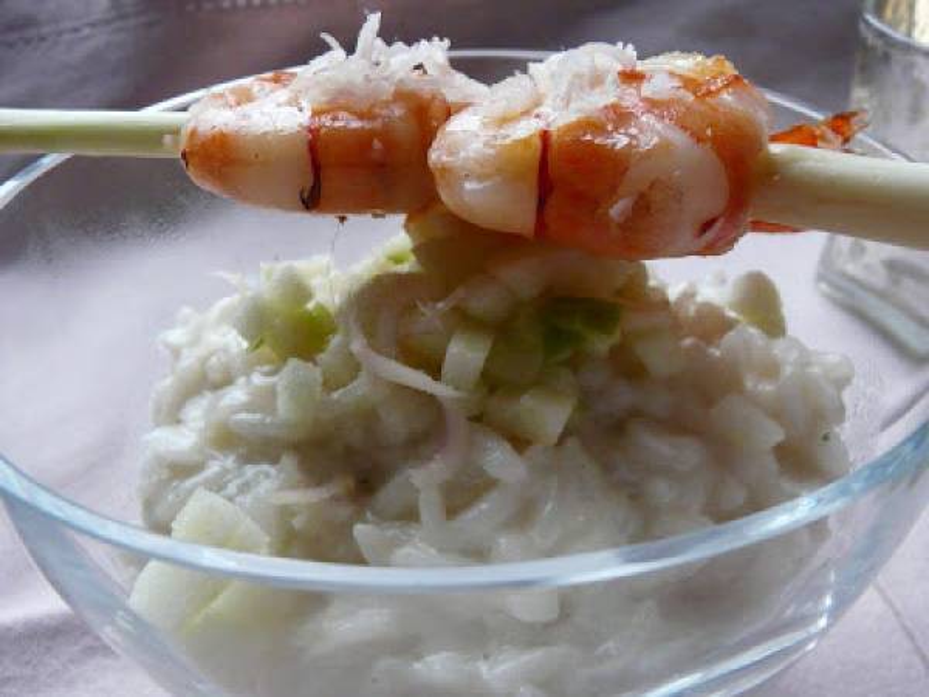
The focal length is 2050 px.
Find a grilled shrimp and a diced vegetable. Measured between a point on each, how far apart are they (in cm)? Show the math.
Grilled shrimp: at (609, 152), depth ≈ 25.0 cm
Diced vegetable: at (186, 584), depth ≈ 26.0 cm
Gap in the image plane ≈ 7.6 cm
Depth gap = 26.0 - 25.0 = 1.0 cm
Distance = √(gap in the image plane² + depth gap²) = √(7.6² + 1.0²) = 7.7 cm
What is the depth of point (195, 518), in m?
0.27
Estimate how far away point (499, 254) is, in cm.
27.7
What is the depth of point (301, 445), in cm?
28.2
